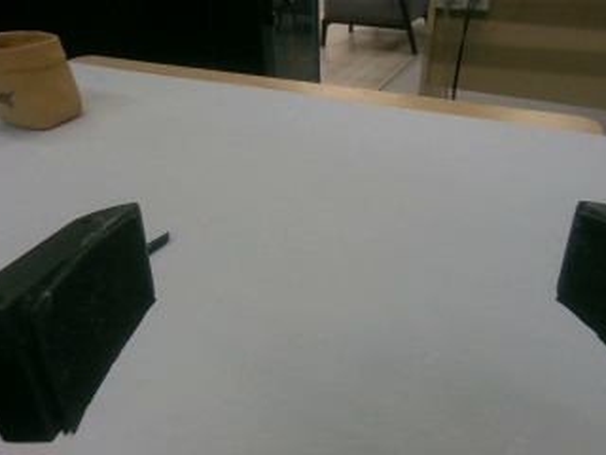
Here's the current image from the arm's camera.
Question: So how far away from us is the surface at (x=461, y=50) in this picture?
Answer: 1409 millimetres.

Question: How far apart, point to point, are the surface at (x=12, y=42) and the surface at (x=156, y=419)?
Answer: 434 millimetres.

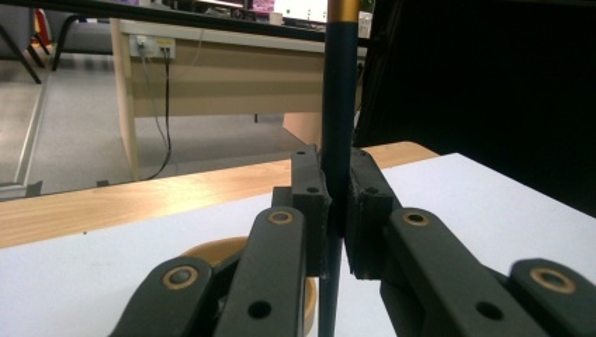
Question: So how far away from us is the surface at (x=290, y=45) in this picture?
Answer: 1552 millimetres.

Question: How far apart, point to point, are the surface at (x=308, y=134) and the surface at (x=30, y=61)?
Answer: 2767 millimetres.

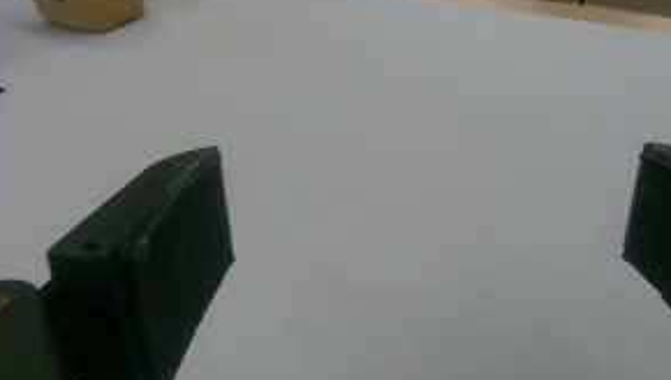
Question: So how far away from us is the surface at (x=542, y=31) in this picture?
Answer: 378 millimetres.

Question: How far apart, point to point, are the surface at (x=415, y=140) and the surface at (x=542, y=31)?
Answer: 188 millimetres.

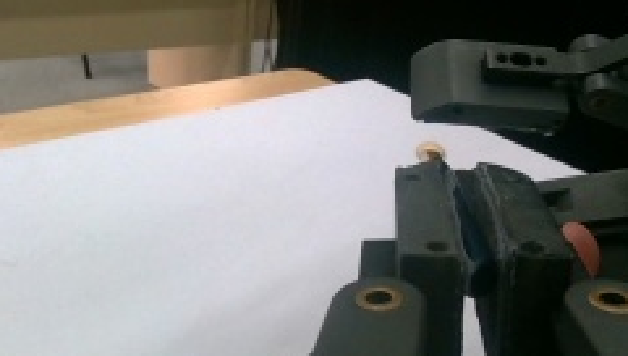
Question: So how far away from us is the surface at (x=367, y=208) in this picture?
Answer: 383 millimetres.

Question: How far apart, point to point, are the surface at (x=362, y=132) and the surface at (x=244, y=202)?
Answer: 160 millimetres.

